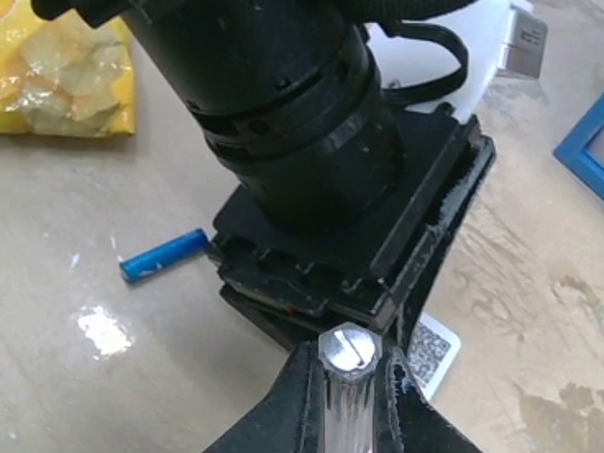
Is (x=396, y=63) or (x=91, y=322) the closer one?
(x=396, y=63)

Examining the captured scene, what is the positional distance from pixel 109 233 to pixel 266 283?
127 mm

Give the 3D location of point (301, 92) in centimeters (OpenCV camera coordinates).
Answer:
(0.0, -3.6, 17.8)

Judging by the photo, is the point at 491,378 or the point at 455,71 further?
the point at 491,378

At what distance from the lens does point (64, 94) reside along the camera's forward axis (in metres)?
0.328

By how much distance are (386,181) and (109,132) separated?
17.4 cm

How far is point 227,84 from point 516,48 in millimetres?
128

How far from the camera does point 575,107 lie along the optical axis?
44.1 centimetres

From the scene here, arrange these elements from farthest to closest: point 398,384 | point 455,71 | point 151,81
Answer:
point 151,81
point 455,71
point 398,384

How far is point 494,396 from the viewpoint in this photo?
1.030 feet

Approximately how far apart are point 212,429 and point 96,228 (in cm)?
11.2

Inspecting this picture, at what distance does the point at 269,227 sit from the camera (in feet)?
0.758

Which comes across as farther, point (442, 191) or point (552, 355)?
point (552, 355)

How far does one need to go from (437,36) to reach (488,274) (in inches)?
6.94

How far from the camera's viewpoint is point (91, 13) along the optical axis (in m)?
0.138

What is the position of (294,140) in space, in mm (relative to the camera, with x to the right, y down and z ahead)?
(-2, -24, 187)

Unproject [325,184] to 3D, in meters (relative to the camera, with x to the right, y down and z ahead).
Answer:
(0.008, -0.013, 0.201)

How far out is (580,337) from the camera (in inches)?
13.49

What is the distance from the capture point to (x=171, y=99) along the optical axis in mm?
370

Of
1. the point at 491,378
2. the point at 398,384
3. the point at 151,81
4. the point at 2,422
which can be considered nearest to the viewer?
the point at 398,384

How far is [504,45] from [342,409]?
16.0 centimetres

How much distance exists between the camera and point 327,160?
0.638ft

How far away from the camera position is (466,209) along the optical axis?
0.799 feet
